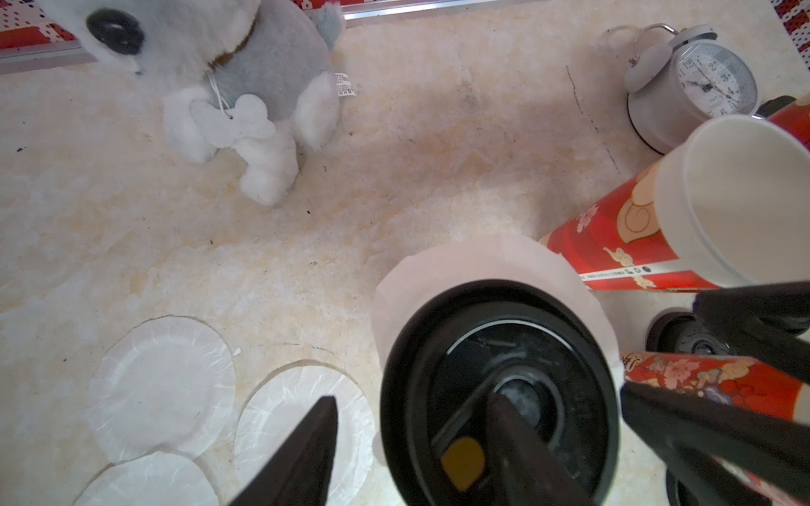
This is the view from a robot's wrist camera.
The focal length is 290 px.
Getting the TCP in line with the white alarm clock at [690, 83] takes 12.1 inches right and 3.9 inches up.
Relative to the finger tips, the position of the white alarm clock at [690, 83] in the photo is higher.
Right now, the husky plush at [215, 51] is 8.2 inches from the gripper tips.
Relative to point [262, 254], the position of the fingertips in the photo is lower.
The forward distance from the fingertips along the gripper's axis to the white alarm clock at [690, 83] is 11.4 inches.
